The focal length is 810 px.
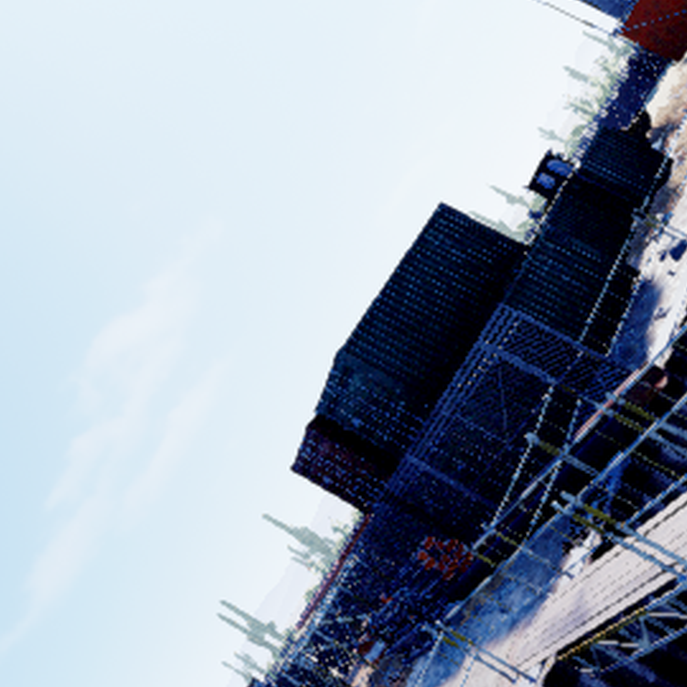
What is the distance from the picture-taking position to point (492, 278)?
70.7ft

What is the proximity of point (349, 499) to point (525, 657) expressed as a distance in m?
12.0

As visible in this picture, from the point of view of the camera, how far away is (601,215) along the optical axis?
25.6 m

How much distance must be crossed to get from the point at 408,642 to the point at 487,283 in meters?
9.10

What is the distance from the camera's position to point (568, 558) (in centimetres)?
1219

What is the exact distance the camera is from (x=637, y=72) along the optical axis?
148 feet

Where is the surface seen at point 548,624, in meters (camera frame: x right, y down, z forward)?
(2.76, 3.88, 10.99)

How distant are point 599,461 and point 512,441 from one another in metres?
4.33

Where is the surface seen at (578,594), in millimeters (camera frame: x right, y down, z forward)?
(3025, 3319, 10594)

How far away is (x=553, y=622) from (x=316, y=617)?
9.67 m

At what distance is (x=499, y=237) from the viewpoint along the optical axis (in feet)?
73.7

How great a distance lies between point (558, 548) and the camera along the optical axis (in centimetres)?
1287

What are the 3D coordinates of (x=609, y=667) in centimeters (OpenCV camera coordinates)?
(314, 392, 962)

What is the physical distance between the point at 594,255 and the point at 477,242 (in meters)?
2.93

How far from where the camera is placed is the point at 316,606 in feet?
68.0

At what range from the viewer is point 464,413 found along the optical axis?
1745cm

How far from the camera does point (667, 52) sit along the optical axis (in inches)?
1456
